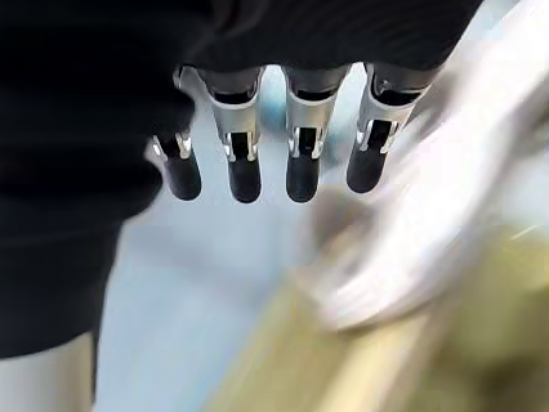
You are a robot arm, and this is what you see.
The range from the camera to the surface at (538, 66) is 0.234 m.
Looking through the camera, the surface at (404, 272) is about 0.235 m away.
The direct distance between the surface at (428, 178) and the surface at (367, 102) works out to 0.130 m.
